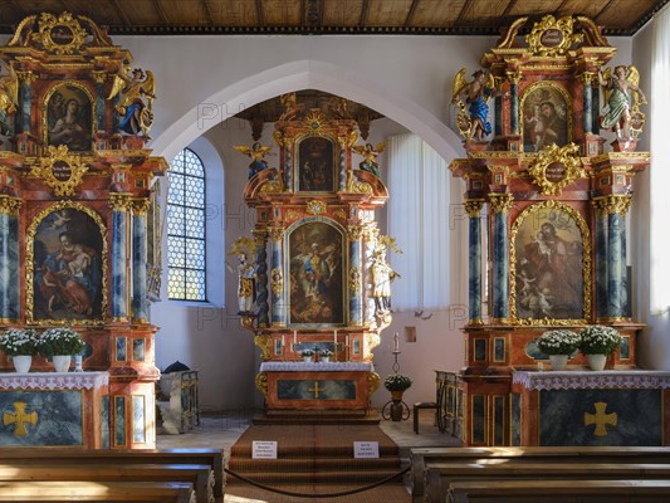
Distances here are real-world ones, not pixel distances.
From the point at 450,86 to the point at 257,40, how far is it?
2.74 meters

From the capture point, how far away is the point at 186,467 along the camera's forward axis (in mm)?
6590

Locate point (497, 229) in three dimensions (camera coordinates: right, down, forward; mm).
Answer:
(2105, -286, 12299)

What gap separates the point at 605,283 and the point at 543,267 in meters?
0.80

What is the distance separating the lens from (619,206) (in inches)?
475

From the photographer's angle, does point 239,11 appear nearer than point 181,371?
Yes

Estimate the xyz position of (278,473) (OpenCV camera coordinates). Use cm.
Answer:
(-71, 279, 1188)

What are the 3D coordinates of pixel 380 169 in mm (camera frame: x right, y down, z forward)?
(994, -1810, 20783)

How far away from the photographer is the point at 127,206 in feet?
40.2

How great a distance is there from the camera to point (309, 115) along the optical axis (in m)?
17.6

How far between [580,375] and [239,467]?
4.42 meters

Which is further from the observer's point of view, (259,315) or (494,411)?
(259,315)

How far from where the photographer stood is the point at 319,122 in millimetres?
17529

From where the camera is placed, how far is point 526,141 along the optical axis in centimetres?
1255

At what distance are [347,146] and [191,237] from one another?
4428 millimetres

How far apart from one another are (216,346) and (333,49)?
27.9ft

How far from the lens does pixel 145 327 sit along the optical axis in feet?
39.7

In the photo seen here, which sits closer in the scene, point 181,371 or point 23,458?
point 23,458

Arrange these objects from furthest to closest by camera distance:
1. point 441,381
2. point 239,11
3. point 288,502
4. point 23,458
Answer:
point 441,381 → point 239,11 → point 288,502 → point 23,458

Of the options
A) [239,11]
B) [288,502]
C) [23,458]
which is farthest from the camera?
[239,11]

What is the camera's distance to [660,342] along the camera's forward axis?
11.5m

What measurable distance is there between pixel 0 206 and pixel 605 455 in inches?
318

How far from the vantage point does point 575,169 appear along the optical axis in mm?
12229
